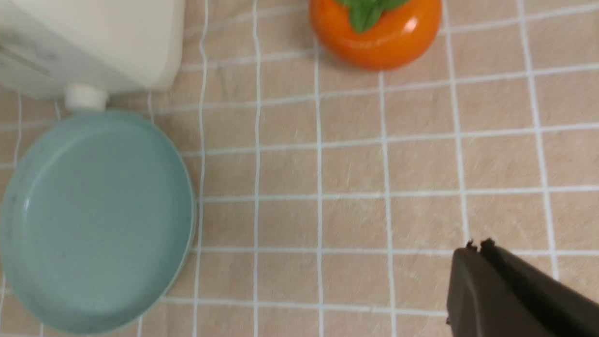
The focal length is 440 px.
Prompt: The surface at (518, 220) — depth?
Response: 10.5in

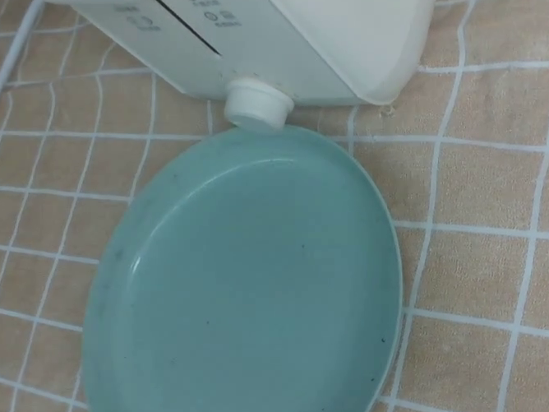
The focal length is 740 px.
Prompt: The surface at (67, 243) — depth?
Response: 18.4in

